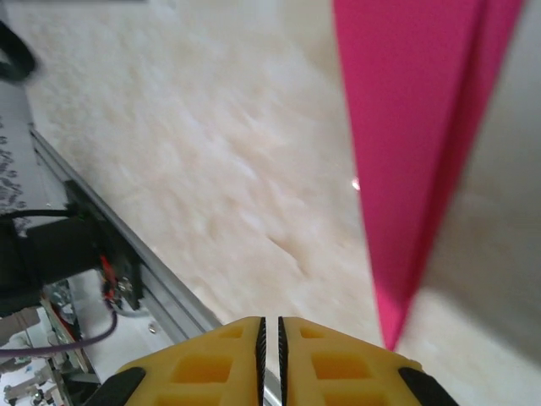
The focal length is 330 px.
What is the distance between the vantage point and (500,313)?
89 mm

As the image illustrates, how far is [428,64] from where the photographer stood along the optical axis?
0.278 ft

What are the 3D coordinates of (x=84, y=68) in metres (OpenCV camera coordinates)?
(-0.156, -0.115, 0.276)

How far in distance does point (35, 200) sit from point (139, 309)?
1.340 feet

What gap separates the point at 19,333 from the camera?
1136 millimetres

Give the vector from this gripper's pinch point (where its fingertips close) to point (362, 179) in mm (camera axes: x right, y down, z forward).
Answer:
(29, -44, 16)

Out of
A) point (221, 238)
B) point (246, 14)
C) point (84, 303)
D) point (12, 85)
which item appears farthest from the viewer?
point (84, 303)

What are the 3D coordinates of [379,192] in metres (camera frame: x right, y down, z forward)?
(0.034, -0.004, 0.105)

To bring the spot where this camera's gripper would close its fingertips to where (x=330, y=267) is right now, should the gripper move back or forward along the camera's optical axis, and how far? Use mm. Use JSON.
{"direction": "forward", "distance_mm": 37}

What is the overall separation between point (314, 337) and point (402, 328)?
0.051m

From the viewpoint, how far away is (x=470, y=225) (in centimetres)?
8.8

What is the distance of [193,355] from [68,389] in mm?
3939

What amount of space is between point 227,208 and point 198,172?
30 mm

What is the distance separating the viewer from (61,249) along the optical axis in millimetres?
328

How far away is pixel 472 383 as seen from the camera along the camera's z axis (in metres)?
0.100

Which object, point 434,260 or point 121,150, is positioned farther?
point 121,150

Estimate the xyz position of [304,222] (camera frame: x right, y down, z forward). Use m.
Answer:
(0.014, 0.007, 0.134)

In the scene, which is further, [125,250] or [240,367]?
[125,250]

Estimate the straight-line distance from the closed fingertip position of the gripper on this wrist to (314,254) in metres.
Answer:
0.048

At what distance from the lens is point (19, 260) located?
0.994 ft

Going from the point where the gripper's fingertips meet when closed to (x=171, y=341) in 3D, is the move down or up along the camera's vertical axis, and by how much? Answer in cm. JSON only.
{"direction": "down", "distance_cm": 8.4}

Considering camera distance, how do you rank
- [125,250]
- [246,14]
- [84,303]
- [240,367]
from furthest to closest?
[84,303], [125,250], [246,14], [240,367]

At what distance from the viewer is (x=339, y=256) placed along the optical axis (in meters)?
0.126

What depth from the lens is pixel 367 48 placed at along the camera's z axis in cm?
9.6

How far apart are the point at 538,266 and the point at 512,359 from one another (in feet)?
0.095

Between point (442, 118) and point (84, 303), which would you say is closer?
point (442, 118)

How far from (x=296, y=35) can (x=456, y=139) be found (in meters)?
0.063
